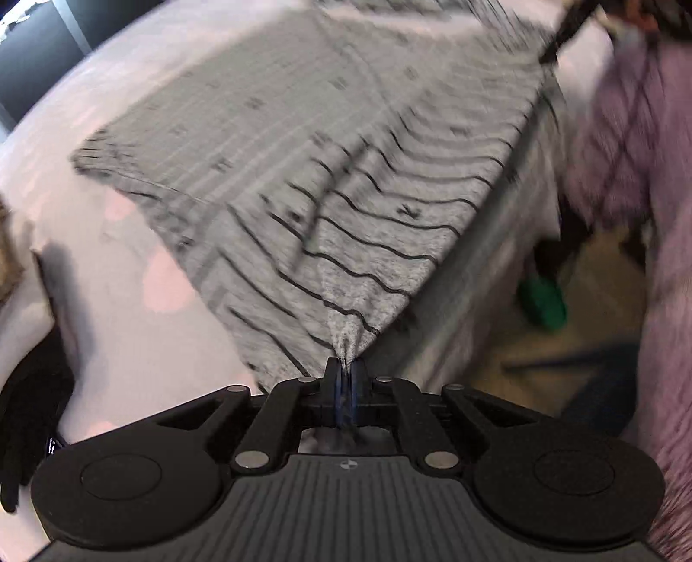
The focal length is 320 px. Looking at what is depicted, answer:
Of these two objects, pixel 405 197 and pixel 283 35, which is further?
pixel 283 35

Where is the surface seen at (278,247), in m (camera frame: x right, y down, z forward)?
(-0.054, -0.033, 0.247)

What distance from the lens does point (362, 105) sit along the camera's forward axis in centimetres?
32.0

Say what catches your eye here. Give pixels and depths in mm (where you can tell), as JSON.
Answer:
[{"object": "purple fleece sleeve", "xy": [626, 151]}, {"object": "sheet", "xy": [129, 302], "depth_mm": 256}]

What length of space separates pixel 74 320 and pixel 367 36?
22.45 inches

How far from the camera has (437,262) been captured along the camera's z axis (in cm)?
21.9

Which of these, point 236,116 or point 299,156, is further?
point 236,116

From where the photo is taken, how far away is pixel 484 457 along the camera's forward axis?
0.058 m

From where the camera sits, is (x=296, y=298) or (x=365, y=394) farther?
(x=296, y=298)

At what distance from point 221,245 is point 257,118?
17.6 centimetres

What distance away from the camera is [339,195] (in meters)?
0.261

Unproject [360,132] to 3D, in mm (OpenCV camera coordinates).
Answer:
(13, -159, 300)

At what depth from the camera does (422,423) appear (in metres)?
0.074

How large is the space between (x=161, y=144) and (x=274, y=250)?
261mm

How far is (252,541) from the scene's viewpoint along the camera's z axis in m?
0.039

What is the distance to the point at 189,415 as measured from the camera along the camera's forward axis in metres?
0.077

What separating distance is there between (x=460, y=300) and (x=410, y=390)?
151 millimetres

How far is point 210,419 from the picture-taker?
0.074 meters
